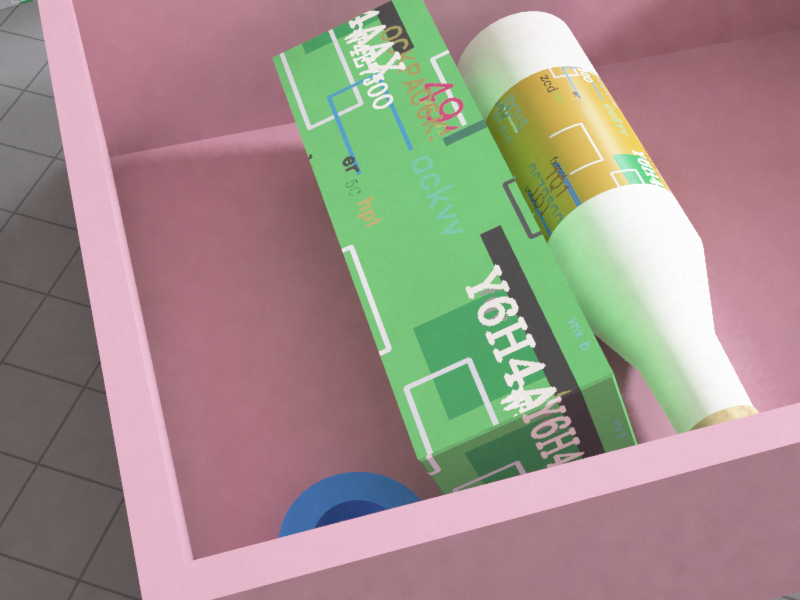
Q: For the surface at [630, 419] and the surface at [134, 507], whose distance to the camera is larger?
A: surface at [630, 419]
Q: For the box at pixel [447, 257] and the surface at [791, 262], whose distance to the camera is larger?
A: surface at [791, 262]
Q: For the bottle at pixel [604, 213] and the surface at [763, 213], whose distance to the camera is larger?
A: surface at [763, 213]
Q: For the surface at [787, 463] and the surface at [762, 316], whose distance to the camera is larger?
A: surface at [762, 316]
